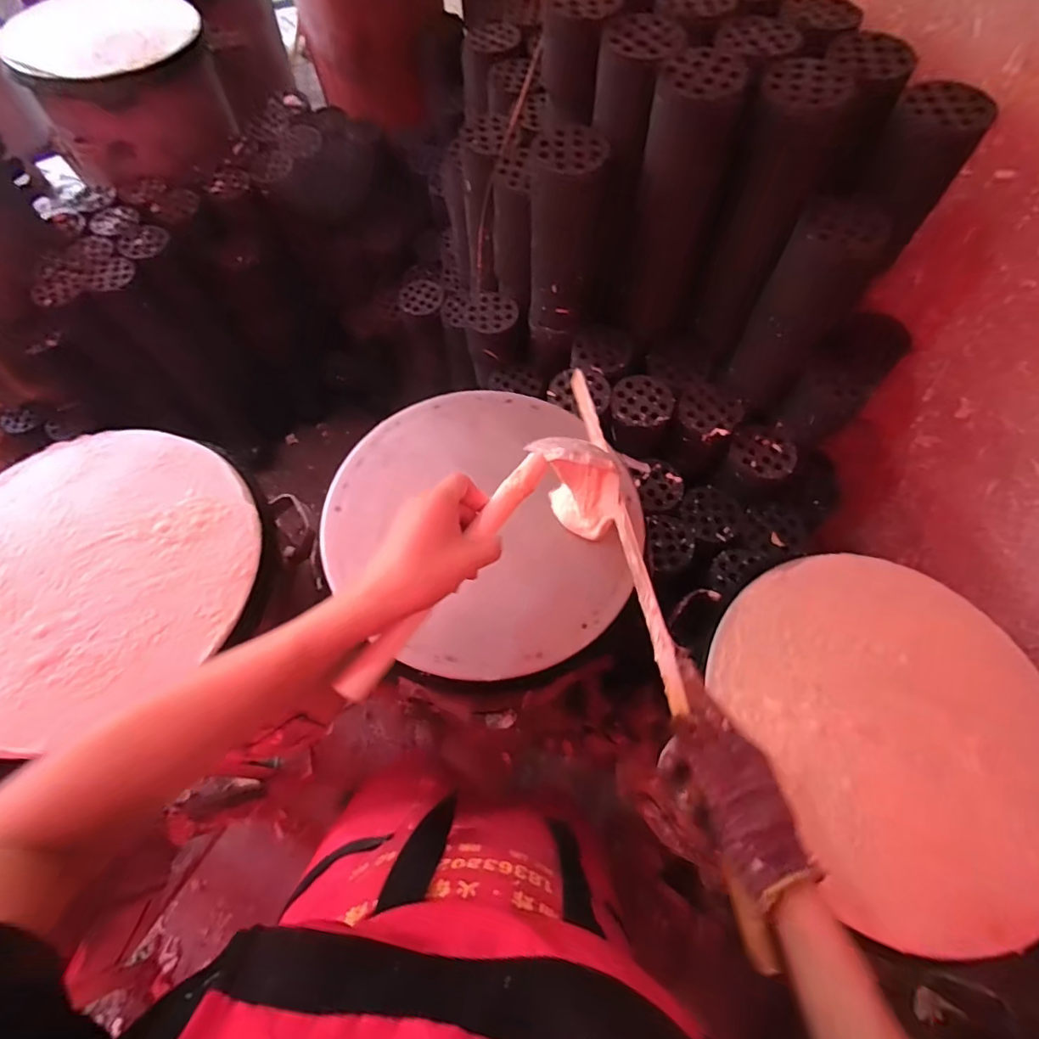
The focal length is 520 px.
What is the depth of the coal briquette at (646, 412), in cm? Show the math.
Edges: (642, 374), (642, 460)
True size ≈ 14.5 cm
Size in pixels = 460 - 374 = 86 px
Depth = focal length · true size / size in pixels = 520 · 14.5 / 86 = 87.7 cm
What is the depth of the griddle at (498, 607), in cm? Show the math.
Edges: (319, 548), (623, 550)
True size ≈ 36.7 cm
Size in pixels = √((623 - 319)² + (550 - 548)²) = 304 px
Depth = focal length · true size / size in pixels = 520 · 36.7 / 304 = 62.8 cm
